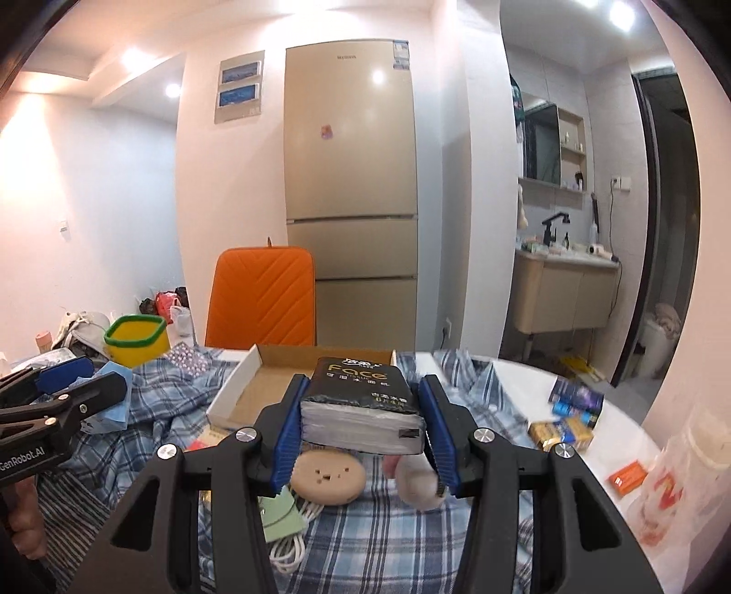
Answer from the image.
the tissue pack at (x=360, y=406) distance from viewpoint: 0.1 m.
pixel (x=145, y=300) depth value: 2.4 m.
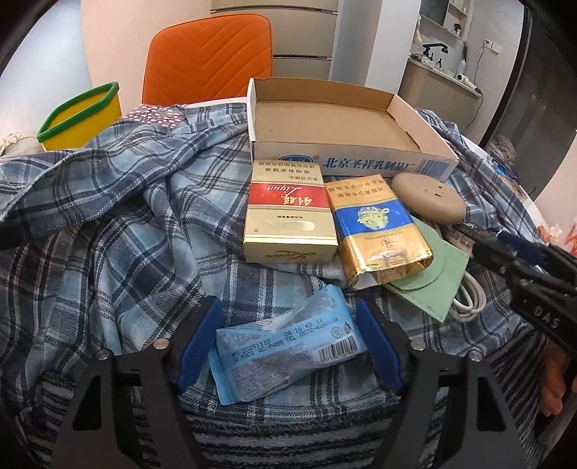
the light blue plastic packet at (x=285, y=350) distance from viewpoint: 0.1 m.
the empty cardboard box at (x=425, y=162) depth value: 0.2 m.
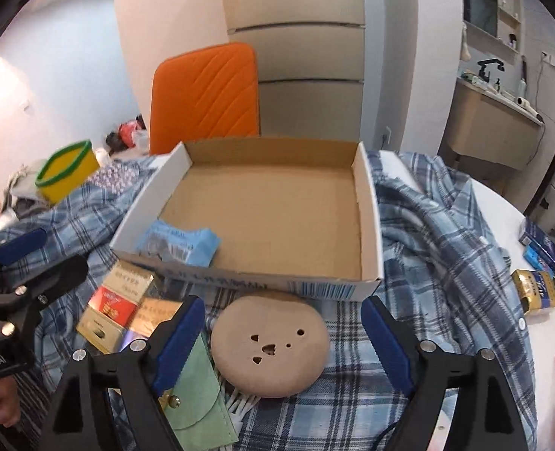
the shallow cardboard box at (x=369, y=223) depth value: 0.2 m.
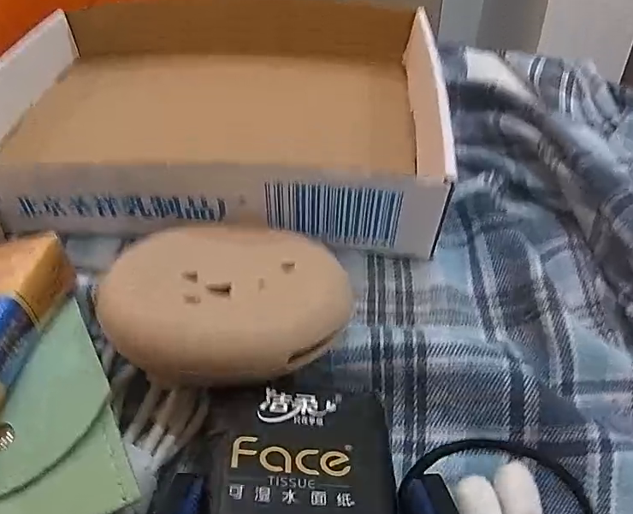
pixel (x=301, y=54) depth value: 0.3 m.
